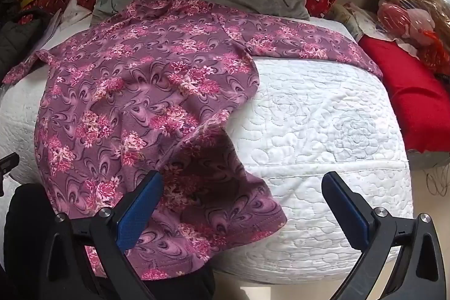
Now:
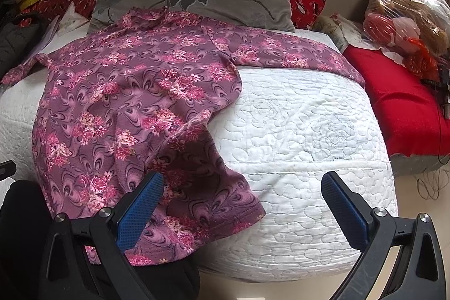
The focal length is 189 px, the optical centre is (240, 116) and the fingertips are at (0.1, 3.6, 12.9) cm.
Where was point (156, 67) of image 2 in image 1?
[165, 59]
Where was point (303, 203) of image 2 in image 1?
[325, 208]
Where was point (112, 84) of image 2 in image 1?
[116, 79]
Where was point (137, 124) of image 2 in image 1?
[145, 123]
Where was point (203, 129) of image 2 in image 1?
[222, 134]
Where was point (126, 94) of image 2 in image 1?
[132, 90]
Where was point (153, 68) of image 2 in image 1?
[161, 60]
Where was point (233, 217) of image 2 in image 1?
[253, 225]
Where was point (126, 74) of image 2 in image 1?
[131, 67]
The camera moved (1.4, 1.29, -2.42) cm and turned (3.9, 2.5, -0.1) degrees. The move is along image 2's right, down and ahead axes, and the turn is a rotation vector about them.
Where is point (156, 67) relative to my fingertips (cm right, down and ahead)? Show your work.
In image 1: (165, 59)
Lens distortion: too large to triangulate
Depth by eye ≈ 28.6 cm
Right of the camera ≈ -14.1 cm
Down from the camera ≈ -8.2 cm
From the fingertips = (right, down, depth) − fingertips = (-14.1, -8.2, 28.6) − (0.1, 3.6, 12.9) = (-14.2, -11.8, 15.7) cm
Between the fingers? no
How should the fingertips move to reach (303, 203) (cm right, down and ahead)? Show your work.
In image 1: (325, 208)
Lens distortion: too large to triangulate
Depth by eye ≈ 21.5 cm
Right of the camera ≈ 8.1 cm
Down from the camera ≈ 11.2 cm
From the fingertips = (right, down, depth) − fingertips = (8.1, 11.2, 21.5) − (0.1, 3.6, 12.9) = (8.0, 7.6, 8.6) cm
Between the fingers? no
